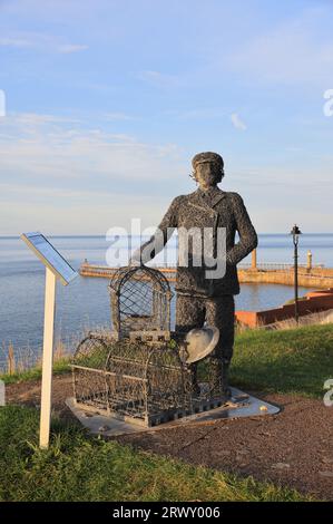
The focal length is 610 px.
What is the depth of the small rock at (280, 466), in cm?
438.3
